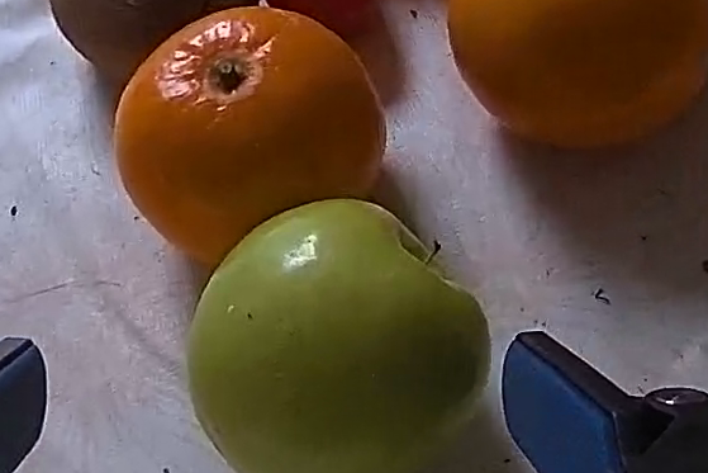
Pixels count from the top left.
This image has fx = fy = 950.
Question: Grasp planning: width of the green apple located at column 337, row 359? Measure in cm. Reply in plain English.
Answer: roughly 5.2 centimeters

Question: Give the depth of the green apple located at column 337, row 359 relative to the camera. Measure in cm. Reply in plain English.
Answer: The green apple located at column 337, row 359 sits about 15.6 centimeters away.

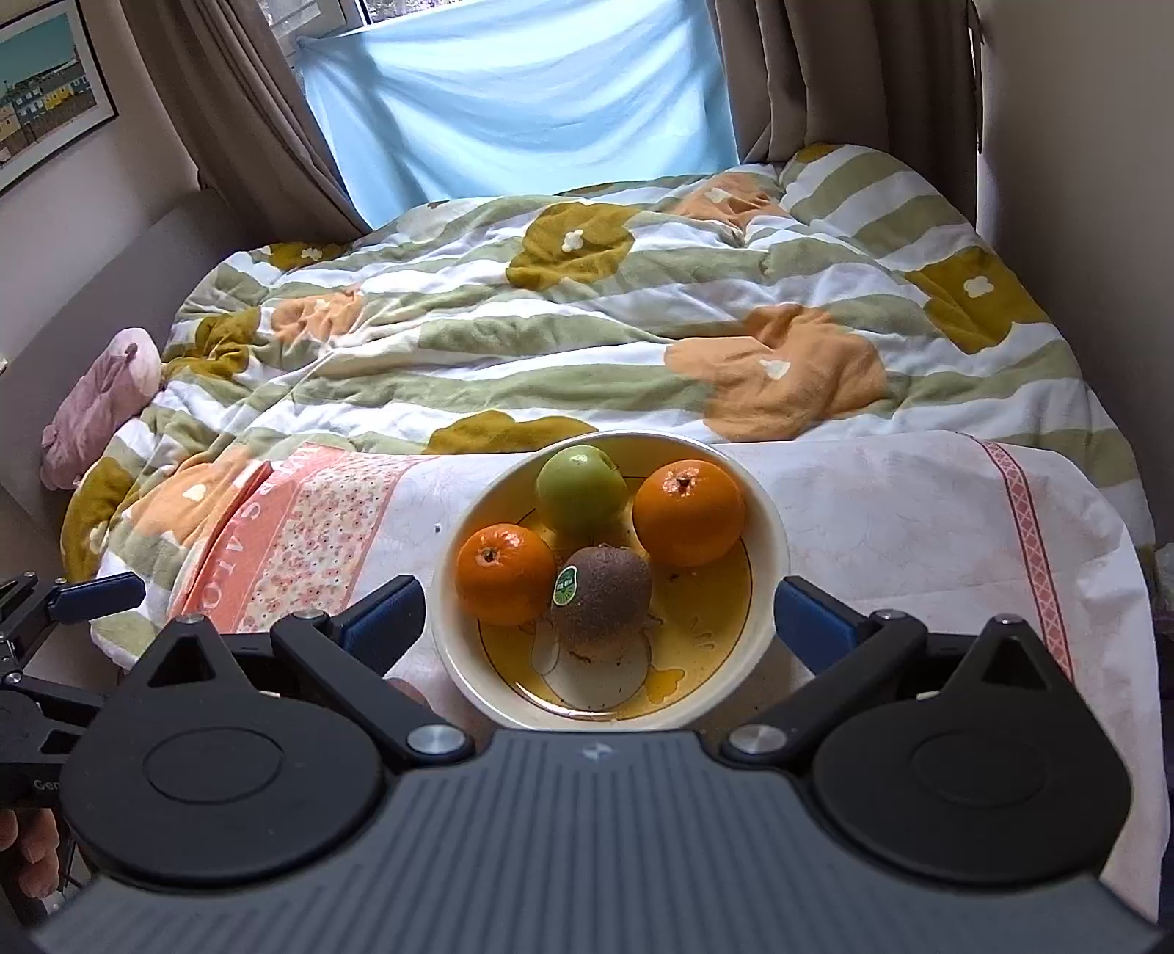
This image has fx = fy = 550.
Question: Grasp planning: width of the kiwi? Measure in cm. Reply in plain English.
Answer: roughly 5.0 centimeters

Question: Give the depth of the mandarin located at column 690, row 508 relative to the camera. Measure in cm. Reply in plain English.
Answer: The mandarin located at column 690, row 508 sits about 28.5 centimeters away.

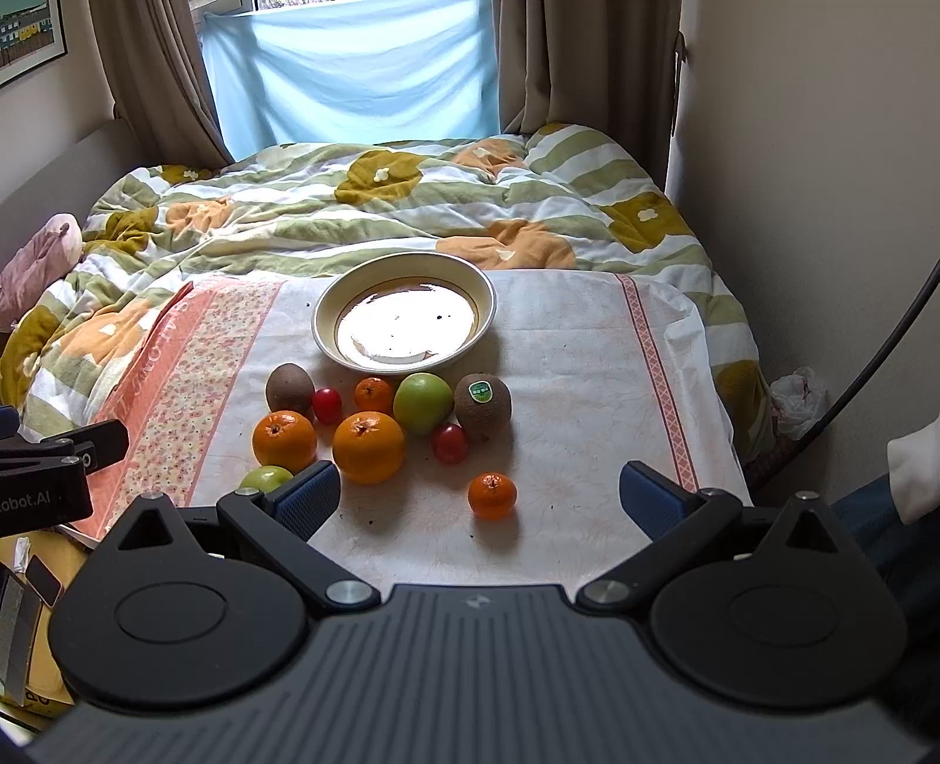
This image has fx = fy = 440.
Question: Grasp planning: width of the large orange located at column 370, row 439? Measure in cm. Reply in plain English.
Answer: roughly 6.0 centimeters

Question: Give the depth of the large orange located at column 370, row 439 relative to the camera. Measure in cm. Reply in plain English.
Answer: The large orange located at column 370, row 439 sits about 33.9 centimeters away.

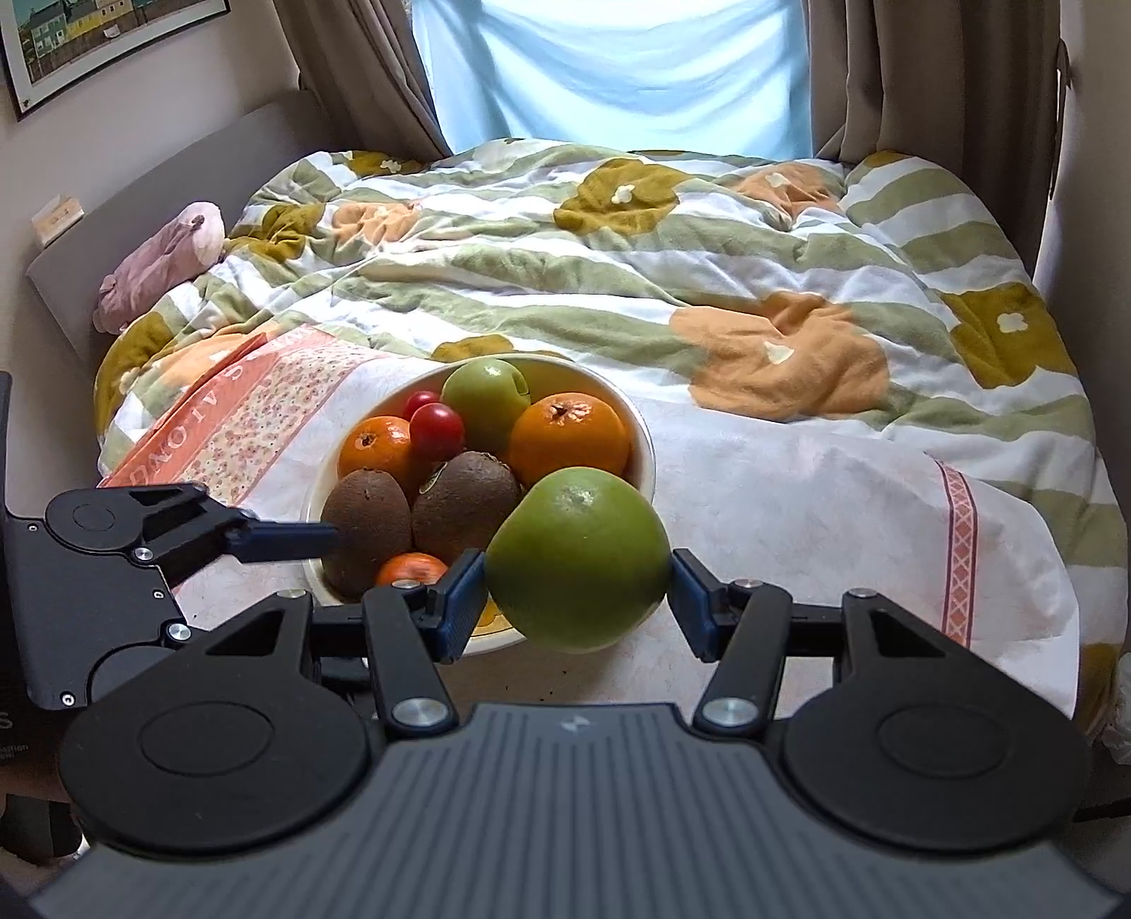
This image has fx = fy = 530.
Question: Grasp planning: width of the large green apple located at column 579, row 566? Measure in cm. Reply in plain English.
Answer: roughly 4.2 centimeters

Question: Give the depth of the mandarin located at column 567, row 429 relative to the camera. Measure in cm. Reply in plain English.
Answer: The mandarin located at column 567, row 429 sits about 26.1 centimeters away.

